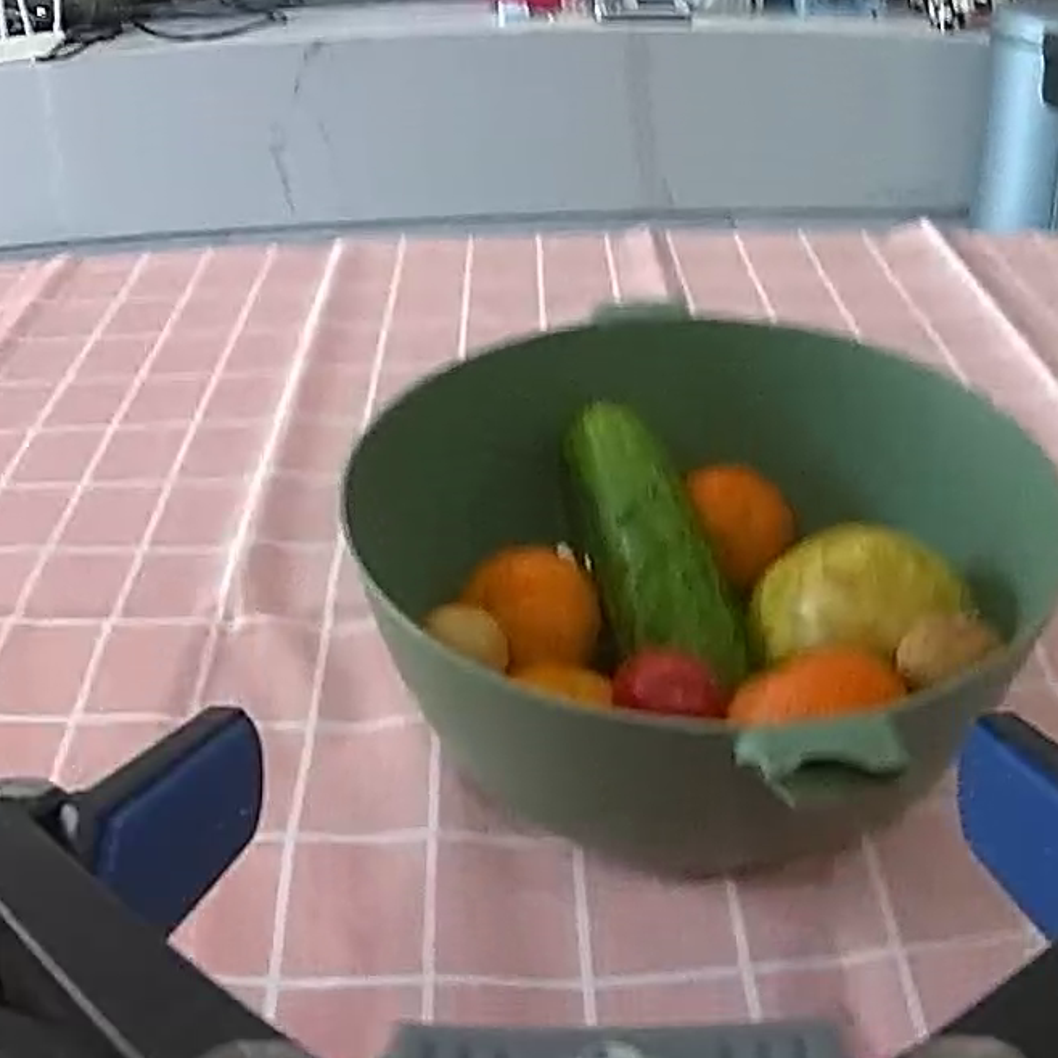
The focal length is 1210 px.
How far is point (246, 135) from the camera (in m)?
1.71
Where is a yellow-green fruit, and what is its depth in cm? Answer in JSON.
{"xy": [859, 584], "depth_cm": 30.3}
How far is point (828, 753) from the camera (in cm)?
22.1
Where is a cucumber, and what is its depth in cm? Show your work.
Pixel: (650, 544)
Endpoints: (594, 571), (701, 528)
Size in the image = sqrt((701 - 594)^2 + (571 - 528)^2) = 115 px
Real size ≈ 3.2 cm
Depth = focal length * real size / size in the image = 1210 * 3.2 / 115 = 33.7 cm
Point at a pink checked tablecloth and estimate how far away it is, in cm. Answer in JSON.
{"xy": [71, 447], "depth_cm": 47.2}
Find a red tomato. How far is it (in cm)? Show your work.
Pixel: (666, 680)
Endpoints: (613, 676), (728, 687)
Size in the image = sqrt((728 - 613)^2 + (687 - 676)^2) = 116 px
Real size ≈ 2.8 cm
Depth = focal length * real size / size in the image = 1210 * 2.8 / 116 = 29.2 cm
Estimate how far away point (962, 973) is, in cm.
26.2
